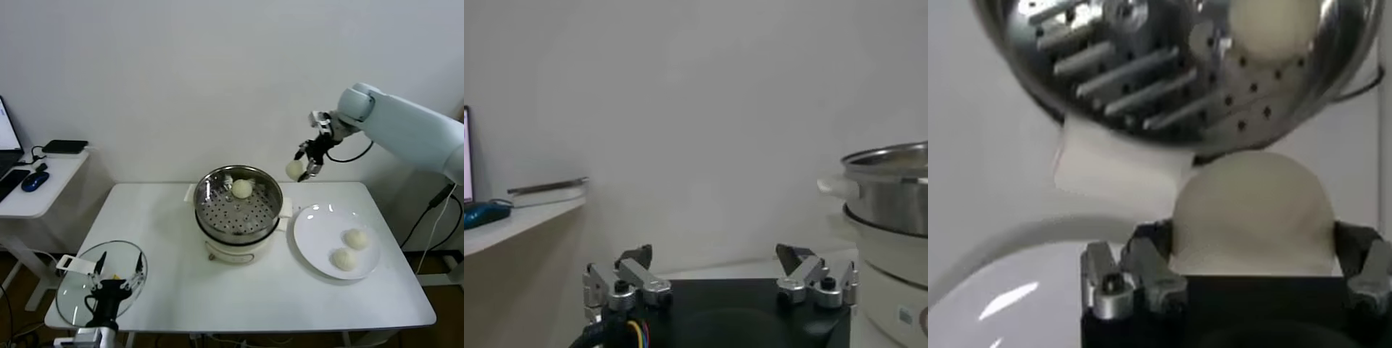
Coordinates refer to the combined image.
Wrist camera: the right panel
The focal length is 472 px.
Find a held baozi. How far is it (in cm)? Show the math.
Location: (1250, 210)
Opposite edges: (1173, 212), (1333, 215)
Span in the image = sqrt((1333 - 1173)**2 + (215 - 212)**2) = 160 px
Actual span ~ 7.9 cm
Depth = focal length * actual span / span in the image = 472 * 7.9 / 160 = 23.3 cm
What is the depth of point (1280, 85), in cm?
39.5
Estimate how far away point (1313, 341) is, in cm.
13.3
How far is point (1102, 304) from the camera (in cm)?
14.2
